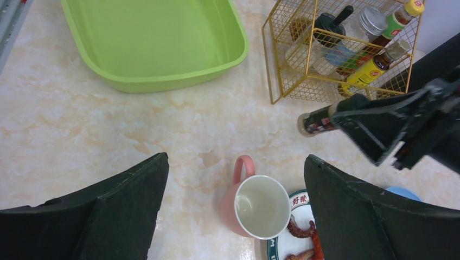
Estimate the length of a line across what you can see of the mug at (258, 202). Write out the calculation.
Real size ≈ 8.2 cm
Endpoints: (246, 236), (268, 176)
Apparent size = √((268 - 246)² + (236 - 176)²) = 64 px
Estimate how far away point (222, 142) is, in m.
0.431
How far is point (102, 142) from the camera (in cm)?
36.0
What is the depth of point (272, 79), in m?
0.528
